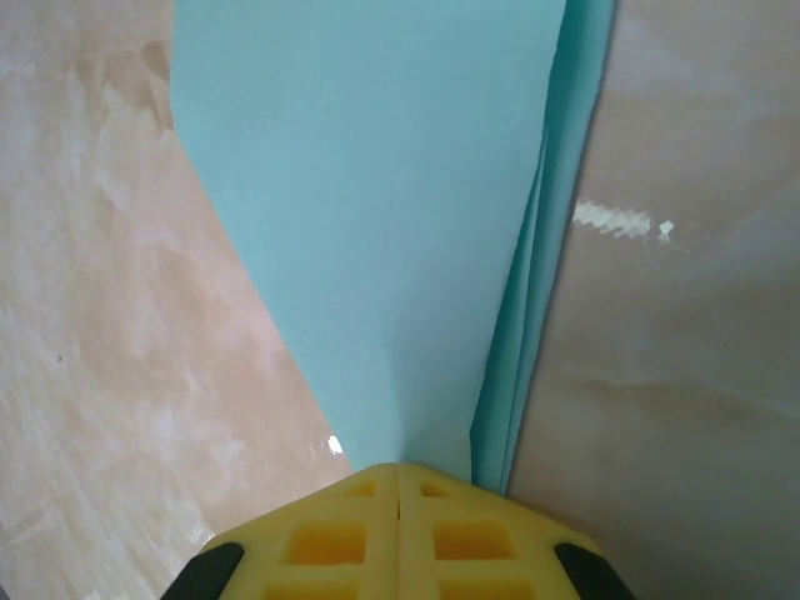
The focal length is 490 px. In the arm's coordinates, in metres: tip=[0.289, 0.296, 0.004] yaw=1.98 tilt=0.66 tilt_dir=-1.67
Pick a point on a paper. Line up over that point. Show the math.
Paper: pixel (363, 136)
Spot straight below the gripper: (403, 490)
Error right in the image ≈ -0.006 m
Error up in the image ≈ 0.065 m
Image right, in the arm's axes = (cos(yaw), sin(yaw)) = (cos(1.98), sin(1.98)) = (-0.398, 0.917)
Image up, in the arm's axes = (-sin(yaw), cos(yaw)) = (-0.917, -0.398)
Move = error right × image right + error up × image up = -0.006 × (-0.398, 0.917) + 0.065 × (-0.917, -0.398) = (-0.057, -0.031) m
Target = tip + move = (0.289, 0.296) + (-0.057, -0.031) = (0.232, 0.265) m
Distance to move = √((-0.057)² + (-0.031)²) = 0.065 m
Lined up before moving (within 0.02 m)? 0.065 ≥ 0.02, so no
